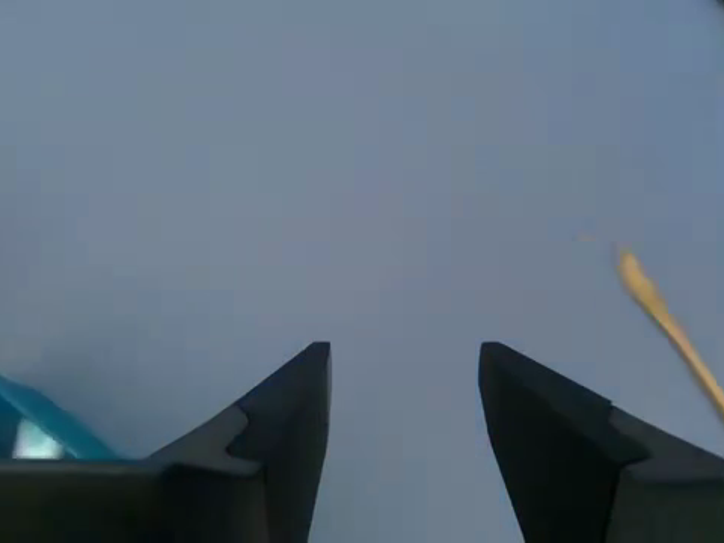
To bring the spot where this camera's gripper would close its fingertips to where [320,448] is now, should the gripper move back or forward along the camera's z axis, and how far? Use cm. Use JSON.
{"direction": "back", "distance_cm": 1.8}

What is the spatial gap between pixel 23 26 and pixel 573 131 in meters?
0.349

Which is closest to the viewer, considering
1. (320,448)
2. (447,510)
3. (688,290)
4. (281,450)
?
(281,450)

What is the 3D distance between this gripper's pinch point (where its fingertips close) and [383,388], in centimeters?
16.6

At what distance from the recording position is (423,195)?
0.304 meters

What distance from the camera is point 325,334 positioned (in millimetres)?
270

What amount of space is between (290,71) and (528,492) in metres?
0.284

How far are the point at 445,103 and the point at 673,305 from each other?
8.02 inches

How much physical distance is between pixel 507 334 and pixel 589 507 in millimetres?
236

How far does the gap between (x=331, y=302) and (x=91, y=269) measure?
127mm

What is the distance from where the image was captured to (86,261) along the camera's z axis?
9.88 inches

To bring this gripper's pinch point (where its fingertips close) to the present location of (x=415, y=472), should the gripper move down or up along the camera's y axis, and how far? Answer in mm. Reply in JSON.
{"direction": "down", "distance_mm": 89}

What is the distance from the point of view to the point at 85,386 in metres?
0.237

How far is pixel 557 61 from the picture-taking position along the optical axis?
0.355m

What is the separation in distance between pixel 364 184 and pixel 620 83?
0.725ft

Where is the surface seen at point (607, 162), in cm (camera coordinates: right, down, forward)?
(17.2, -7.7, 34.3)

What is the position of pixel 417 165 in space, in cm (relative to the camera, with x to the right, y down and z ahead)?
(3.4, -6.7, 30.8)

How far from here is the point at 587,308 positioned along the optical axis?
1.019ft

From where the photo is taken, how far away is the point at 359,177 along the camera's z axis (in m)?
0.297

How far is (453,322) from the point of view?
0.288 metres

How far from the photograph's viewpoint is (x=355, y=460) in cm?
25.7

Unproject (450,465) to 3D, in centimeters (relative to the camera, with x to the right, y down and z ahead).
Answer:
(4.9, 10.7, 26.7)

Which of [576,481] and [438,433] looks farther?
[438,433]

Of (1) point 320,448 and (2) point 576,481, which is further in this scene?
(1) point 320,448

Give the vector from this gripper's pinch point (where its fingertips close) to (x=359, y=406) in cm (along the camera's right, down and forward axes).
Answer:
(-1.1, 5.3, 15.5)

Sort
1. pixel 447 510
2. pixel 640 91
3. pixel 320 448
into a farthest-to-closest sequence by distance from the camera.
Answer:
1. pixel 640 91
2. pixel 447 510
3. pixel 320 448
